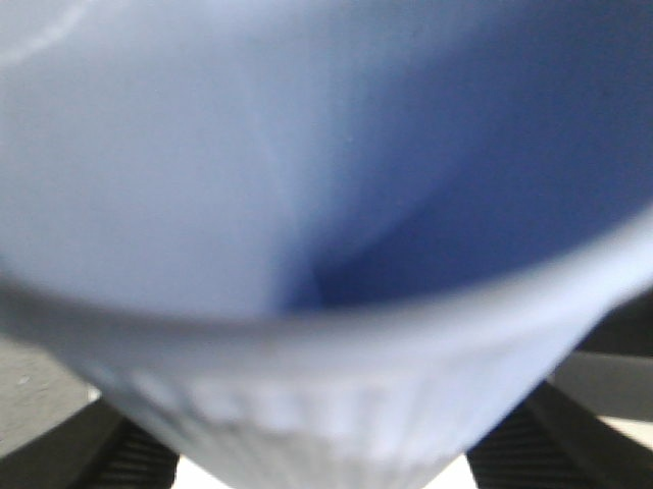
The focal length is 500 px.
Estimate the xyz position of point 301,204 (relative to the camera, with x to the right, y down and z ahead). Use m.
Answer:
(-0.004, -0.006, 0.103)

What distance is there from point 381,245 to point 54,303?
0.216 ft

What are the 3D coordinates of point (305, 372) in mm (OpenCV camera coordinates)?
(-2, 15, 54)

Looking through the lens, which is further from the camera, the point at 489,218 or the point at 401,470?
the point at 489,218

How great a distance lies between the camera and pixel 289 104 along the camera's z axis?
0.091 m

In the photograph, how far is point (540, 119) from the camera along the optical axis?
104 millimetres

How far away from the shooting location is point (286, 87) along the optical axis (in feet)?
0.294

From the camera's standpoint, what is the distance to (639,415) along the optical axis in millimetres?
303

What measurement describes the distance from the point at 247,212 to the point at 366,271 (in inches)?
1.25

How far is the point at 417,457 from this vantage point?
3.38 inches

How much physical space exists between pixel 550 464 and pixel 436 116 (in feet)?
0.213

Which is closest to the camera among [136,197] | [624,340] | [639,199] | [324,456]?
[324,456]

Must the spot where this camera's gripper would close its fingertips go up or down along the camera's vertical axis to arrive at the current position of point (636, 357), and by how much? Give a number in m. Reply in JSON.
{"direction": "down", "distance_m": 0.028}

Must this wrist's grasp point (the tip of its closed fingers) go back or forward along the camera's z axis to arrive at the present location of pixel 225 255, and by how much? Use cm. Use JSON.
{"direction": "back", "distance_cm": 2.1}

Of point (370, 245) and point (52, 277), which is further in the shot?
point (370, 245)

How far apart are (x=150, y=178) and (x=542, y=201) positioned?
0.079m

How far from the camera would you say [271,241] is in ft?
0.335

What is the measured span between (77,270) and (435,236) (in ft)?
0.233

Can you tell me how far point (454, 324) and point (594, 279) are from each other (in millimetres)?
31

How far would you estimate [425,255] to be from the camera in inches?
4.38

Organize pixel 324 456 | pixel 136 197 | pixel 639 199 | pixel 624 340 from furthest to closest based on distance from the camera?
pixel 624 340
pixel 639 199
pixel 136 197
pixel 324 456

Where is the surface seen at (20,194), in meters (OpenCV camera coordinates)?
(-0.042, -0.005, 0.070)

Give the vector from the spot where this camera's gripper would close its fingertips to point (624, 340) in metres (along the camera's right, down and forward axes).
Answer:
(0.142, 0.020, 0.128)

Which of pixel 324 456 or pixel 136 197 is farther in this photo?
pixel 136 197

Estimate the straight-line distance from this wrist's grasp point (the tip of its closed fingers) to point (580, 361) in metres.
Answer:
0.190

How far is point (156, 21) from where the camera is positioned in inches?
2.94

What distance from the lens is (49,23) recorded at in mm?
68
